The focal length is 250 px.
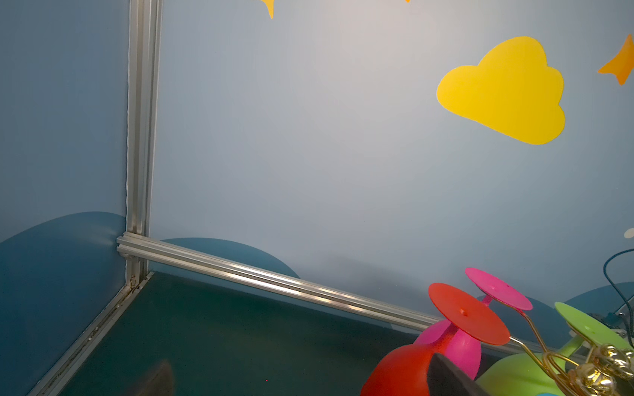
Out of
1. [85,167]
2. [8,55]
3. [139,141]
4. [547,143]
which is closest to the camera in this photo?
[8,55]

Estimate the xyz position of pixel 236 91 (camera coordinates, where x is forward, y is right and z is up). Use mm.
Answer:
(450, -144, 170)

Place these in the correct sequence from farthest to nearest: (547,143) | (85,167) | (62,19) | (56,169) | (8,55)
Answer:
1. (547,143)
2. (85,167)
3. (56,169)
4. (62,19)
5. (8,55)

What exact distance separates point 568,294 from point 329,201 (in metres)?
0.65

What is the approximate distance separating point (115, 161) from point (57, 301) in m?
0.23

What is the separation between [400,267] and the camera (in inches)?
23.71

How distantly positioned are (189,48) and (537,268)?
0.85 meters

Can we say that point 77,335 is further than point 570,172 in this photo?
No

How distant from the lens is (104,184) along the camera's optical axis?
1.355 ft

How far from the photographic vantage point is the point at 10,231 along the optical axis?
0.27 meters

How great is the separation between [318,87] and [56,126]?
1.227 ft

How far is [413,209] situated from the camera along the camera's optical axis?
0.55 m

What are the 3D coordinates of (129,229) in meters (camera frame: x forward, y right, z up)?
(0.489, -0.388, -0.061)

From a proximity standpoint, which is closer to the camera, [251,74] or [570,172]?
[251,74]

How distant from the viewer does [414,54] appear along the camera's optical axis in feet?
1.48

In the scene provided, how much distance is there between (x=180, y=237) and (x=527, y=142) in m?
0.72

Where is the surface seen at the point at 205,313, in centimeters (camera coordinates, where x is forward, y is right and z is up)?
(47.5, -22.6, -21.7)

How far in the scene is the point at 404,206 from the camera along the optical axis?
547mm

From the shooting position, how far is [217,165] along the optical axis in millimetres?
490

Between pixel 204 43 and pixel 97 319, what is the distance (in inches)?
18.84

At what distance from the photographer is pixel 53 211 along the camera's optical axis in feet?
1.06

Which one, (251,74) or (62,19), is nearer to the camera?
(62,19)

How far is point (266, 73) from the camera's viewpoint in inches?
17.52
